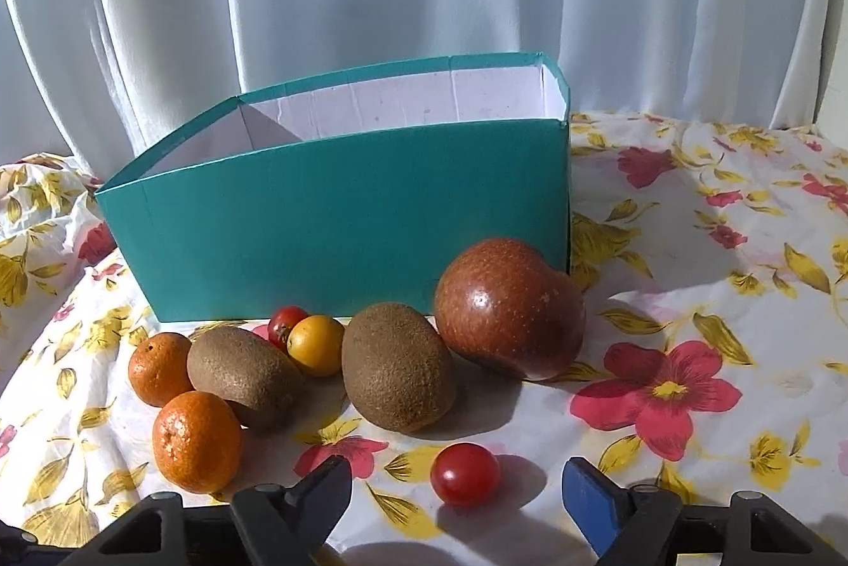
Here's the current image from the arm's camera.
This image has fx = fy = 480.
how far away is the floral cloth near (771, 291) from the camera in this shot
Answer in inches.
9.8
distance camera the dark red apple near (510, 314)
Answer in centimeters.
18.2
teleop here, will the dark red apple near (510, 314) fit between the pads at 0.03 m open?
No.
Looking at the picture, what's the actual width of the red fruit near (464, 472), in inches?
1.0
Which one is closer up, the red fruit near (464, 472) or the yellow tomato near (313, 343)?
red fruit
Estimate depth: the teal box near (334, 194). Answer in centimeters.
21.3
